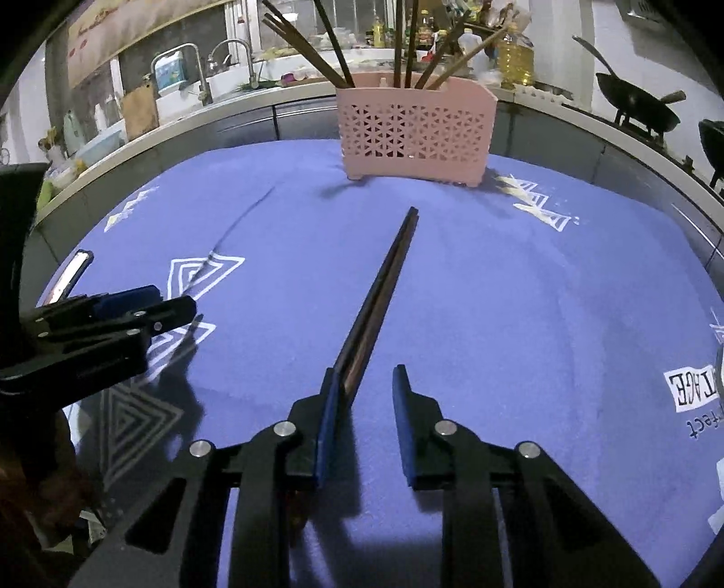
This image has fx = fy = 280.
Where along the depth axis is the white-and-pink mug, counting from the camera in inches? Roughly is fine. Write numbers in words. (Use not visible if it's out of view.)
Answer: not visible
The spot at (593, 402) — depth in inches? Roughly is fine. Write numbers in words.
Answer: Four inches.
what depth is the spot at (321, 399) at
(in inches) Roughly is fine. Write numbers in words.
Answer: Four inches.
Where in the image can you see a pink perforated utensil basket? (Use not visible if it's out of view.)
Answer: (413, 130)
